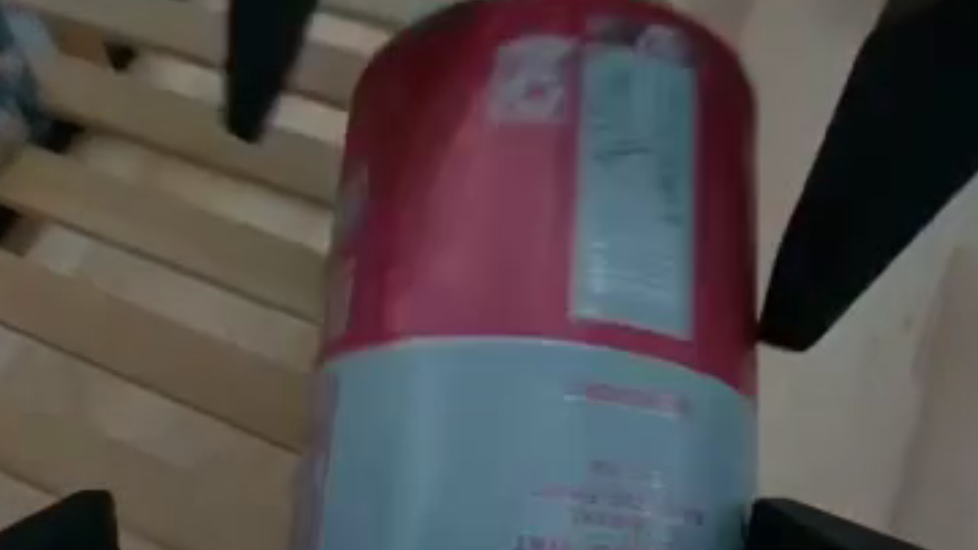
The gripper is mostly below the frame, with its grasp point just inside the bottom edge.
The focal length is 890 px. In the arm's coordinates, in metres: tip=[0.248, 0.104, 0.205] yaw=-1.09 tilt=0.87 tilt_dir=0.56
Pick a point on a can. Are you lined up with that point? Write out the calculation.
Can: pixel (546, 385)
Spot straight below the gripper: (454, 545)
Offset right in the picture ≈ 0.011 m
Offset up in the picture ≈ 0.012 m
Picture right, in the arm's axes = (cos(yaw), sin(yaw)) = (cos(-1.09), sin(-1.09)) = (0.462, -0.887)
Picture up, in the arm's axes = (-sin(yaw), cos(yaw)) = (0.887, 0.462)
Move = offset right × picture right + offset up × picture up = 0.011 × (0.462, -0.887) + 0.012 × (0.887, 0.462) = (0.016, -0.004) m
Goal = tip + move = (0.248, 0.104) + (0.016, -0.004) = (0.264, 0.100) m
Length of the move = √(0.016² + (-0.004)²) = 0.016 m
Lined up (within 0.02 m)? 0.016 < 0.02, so yes
